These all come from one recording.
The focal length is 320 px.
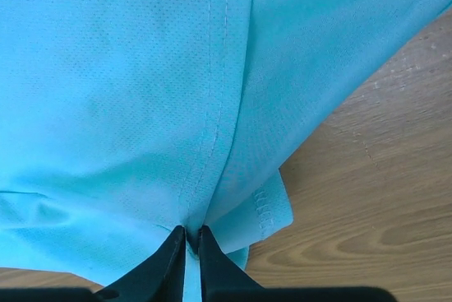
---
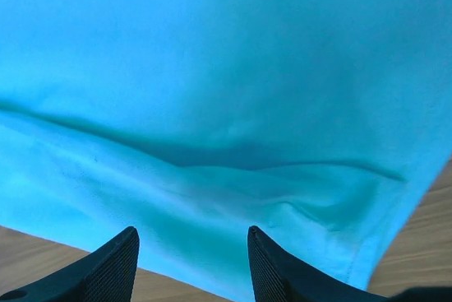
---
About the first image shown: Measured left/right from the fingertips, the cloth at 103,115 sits 4 centimetres to the left.
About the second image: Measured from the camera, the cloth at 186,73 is 16 centimetres away.
